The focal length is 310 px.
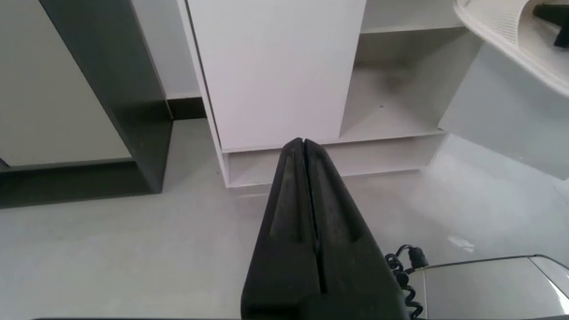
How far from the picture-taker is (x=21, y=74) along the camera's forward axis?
385 mm

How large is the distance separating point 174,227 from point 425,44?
23.64 inches

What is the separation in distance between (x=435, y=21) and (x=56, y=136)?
0.603 m

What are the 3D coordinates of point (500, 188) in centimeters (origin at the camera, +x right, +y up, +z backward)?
(45.7, -6.1, -65.2)

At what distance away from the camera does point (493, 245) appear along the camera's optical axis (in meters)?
0.566

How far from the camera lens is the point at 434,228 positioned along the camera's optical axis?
23.27 inches

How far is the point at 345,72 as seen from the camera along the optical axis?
447 millimetres

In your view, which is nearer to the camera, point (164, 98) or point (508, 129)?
point (508, 129)

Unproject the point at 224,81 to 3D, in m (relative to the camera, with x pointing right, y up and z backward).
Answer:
(-0.085, 0.109, -0.429)

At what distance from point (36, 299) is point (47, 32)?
434 mm

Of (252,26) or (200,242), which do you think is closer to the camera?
(252,26)

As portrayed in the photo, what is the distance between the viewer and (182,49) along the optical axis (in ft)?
2.038

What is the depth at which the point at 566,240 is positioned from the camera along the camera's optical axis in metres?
0.576

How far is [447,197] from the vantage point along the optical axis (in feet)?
2.088

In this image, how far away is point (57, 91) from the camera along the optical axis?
40.8cm

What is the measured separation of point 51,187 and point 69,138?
19.4cm

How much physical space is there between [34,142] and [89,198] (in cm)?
16.4

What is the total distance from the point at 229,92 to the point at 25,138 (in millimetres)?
330

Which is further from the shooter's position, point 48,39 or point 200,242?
point 200,242

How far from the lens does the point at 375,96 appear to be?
0.622 meters

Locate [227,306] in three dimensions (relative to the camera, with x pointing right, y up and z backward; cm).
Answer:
(-9.3, -23.9, -49.4)
